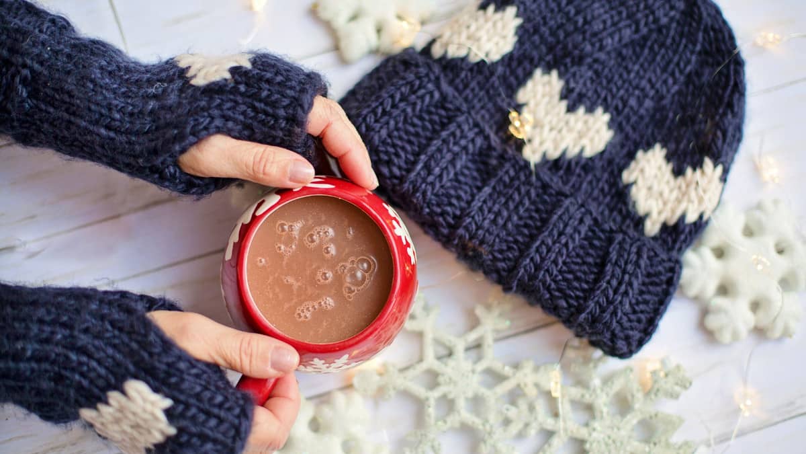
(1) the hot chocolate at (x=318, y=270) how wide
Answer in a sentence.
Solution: For the hot chocolate at (x=318, y=270), the width is 76mm.
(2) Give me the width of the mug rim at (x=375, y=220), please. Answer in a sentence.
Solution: The width across the mug rim at (x=375, y=220) works out to 88mm.
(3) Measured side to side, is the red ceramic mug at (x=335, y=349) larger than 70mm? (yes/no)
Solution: yes
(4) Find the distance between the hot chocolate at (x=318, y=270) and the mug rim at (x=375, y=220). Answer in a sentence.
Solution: The estimated distance from the mug rim at (x=375, y=220) to the hot chocolate at (x=318, y=270) is 39mm.
